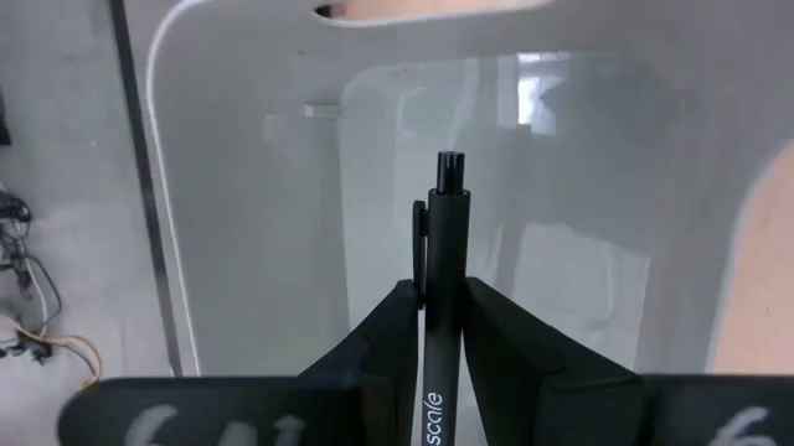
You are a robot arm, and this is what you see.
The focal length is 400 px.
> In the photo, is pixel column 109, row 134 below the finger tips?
no
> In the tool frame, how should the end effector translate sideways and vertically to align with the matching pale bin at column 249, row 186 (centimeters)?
left: 6 centimeters, then up: 2 centimeters
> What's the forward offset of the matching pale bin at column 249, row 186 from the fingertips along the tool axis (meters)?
0.04 meters
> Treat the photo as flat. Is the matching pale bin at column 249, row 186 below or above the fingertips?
above
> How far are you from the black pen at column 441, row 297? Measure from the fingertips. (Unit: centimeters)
1 centimeter
